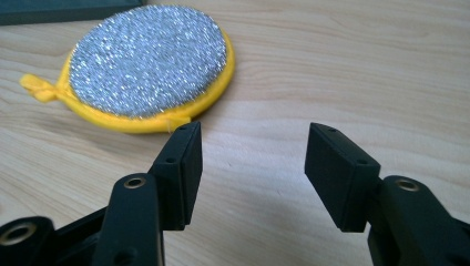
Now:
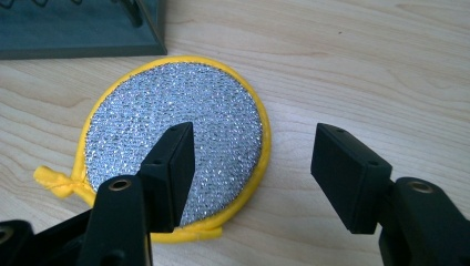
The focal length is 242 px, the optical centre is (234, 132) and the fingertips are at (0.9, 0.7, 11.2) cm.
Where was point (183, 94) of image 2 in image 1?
[160, 24]
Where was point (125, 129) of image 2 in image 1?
[108, 48]
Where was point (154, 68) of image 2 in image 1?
[136, 9]
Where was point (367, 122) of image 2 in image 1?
[316, 52]
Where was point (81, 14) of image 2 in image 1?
out of view
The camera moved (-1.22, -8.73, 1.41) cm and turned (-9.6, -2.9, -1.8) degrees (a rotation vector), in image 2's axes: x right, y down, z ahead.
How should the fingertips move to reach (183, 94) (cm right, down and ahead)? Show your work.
In image 1: (160, 24)
Lens distortion: small
With the camera's turn undone = (160, 24) rotated by (9.6, 2.9, 1.8) degrees = (171, -29)
Parallax in y = -29 - 94 = -123 px
Pixels from centre = -29 - 132 = -161 px
Depth = (focal length · move down - pixels from centre · move ahead) / parallax = (242 · (-8.73) - (-161) · 1.41) / (-123) = (-2112.66 - (-227.01)) / (-123) = -1885.65 / (-123) = 15.3 cm
Right of the camera = (x - centre x) · depth / focal length = (183 - 234) · 15.3 / 242 = -3.2 cm
Down from the camera = (y - centre y) · depth / focal length = (94 - 132) · 15.3 / 242 = -2.4 cm
Offset = (right, down, depth) - fingertips = (-3.2, -2.4, 15.3) - (0.9, 0.7, 11.2) = (-4.1, -3.1, 4.1) cm
Would closing now pinch that exact spot? no
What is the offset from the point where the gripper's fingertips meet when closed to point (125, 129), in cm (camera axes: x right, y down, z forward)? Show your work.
In image 1: (108, 48)
Lens distortion: small
With the camera's turn undone = (108, 48) rotated by (9.6, 2.9, 1.8) degrees = (118, -2)
Parallax in y = -2 - 129 = -131 px
Pixels from centre = -2 - 132 = -134 px
Depth = (focal length · move down - pixels from centre · move ahead) / parallax = (242 · (-8.73) - (-134) · 1.41) / (-131) = (-2112.66 - (-188.94)) / (-131) = -1923.72 / (-131) = 14.7 cm
Right of the camera = (x - centre x) · depth / focal length = (125 - 234) · 14.7 / 242 = -6.6 cm
Down from the camera = (y - centre y) · depth / focal length = (129 - 132) · 14.7 / 242 = -0.2 cm
Offset = (right, down, depth) - fingertips = (-6.6, -0.2, 14.7) - (0.9, 0.7, 11.2) = (-7.5, -0.9, 3.5) cm
Would closing now pinch that exact spot? no
